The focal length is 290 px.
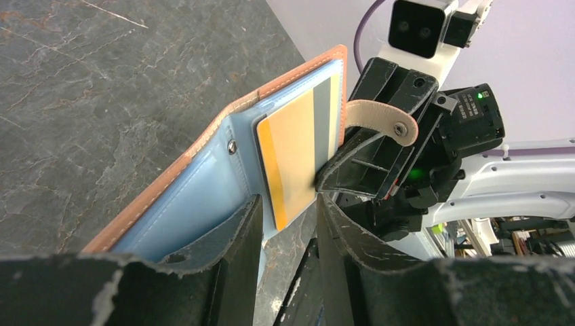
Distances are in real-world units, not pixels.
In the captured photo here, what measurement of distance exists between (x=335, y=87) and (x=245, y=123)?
5.5cm

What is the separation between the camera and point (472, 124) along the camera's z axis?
27.2 cm

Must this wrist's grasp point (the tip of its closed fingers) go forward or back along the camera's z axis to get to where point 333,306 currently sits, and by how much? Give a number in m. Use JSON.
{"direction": "back", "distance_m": 0.062}

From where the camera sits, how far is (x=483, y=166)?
1.106 feet

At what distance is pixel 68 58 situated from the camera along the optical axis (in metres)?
0.278

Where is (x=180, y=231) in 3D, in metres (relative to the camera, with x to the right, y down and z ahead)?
(-0.040, 0.024, 0.105)

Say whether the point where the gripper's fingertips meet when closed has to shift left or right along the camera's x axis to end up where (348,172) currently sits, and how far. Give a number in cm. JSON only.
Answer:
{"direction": "right", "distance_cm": 4.2}

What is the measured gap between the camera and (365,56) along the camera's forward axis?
25.52 inches

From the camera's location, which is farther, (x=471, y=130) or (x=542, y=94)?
(x=542, y=94)

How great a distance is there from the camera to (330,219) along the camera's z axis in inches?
4.15

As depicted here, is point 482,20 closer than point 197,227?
No

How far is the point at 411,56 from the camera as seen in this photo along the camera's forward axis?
241mm

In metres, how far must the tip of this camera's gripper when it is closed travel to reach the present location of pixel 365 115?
0.080

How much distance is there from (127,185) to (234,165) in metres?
0.206

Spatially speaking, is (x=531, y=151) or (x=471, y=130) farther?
(x=531, y=151)

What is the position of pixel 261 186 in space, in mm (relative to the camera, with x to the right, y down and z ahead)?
(-15, 11, 142)

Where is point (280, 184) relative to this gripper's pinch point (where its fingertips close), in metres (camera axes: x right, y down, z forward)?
(-0.004, -0.008, 0.003)

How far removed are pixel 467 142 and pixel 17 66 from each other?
1.340ft

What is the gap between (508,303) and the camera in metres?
0.030

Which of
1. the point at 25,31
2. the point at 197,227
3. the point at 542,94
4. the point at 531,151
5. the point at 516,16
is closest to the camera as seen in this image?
the point at 197,227

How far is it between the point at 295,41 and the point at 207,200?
0.641m

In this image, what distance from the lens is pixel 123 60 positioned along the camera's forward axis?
12.68 inches

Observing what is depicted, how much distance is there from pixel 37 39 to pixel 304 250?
388mm

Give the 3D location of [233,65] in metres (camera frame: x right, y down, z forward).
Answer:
(-0.093, -0.156, 0.464)

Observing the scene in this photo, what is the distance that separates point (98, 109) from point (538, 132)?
2.579 ft

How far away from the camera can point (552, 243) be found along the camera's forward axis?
3573 mm

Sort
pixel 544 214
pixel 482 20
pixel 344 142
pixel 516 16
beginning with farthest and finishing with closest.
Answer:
pixel 516 16 > pixel 544 214 > pixel 482 20 > pixel 344 142
